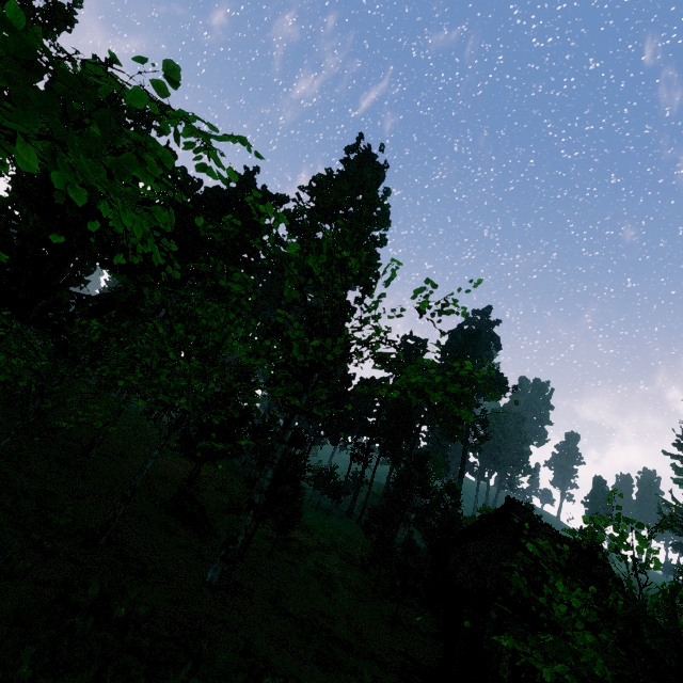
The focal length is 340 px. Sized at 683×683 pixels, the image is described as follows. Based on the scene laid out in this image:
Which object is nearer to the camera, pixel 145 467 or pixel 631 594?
pixel 631 594

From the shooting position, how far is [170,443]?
34.4m

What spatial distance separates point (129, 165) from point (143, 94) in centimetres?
110

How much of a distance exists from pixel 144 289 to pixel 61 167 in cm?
2236

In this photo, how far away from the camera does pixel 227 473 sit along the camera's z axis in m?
36.8

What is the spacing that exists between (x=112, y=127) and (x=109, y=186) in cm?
36

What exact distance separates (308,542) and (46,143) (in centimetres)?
2822

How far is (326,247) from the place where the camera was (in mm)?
11469

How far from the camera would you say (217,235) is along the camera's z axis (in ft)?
41.0

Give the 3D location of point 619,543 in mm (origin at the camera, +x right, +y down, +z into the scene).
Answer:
(4550, 3310, 5590)

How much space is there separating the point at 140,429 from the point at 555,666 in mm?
35673

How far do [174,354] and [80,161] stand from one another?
1062 cm

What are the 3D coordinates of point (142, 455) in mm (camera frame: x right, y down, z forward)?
(-16546, 9449, 28391)

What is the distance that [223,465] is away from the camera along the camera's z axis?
38625mm

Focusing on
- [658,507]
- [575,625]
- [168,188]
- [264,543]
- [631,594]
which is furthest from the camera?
[658,507]

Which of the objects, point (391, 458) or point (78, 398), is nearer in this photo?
point (78, 398)

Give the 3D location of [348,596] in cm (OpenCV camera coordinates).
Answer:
(36, 1330, 1784)

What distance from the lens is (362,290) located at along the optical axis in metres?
53.0

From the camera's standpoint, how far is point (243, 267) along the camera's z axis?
1932 inches

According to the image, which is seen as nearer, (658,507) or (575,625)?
(575,625)

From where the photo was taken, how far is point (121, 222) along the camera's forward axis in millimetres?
2127

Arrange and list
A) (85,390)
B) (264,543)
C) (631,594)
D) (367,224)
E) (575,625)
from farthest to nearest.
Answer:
(367,224), (85,390), (264,543), (575,625), (631,594)

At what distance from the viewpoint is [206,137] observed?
8.30 feet
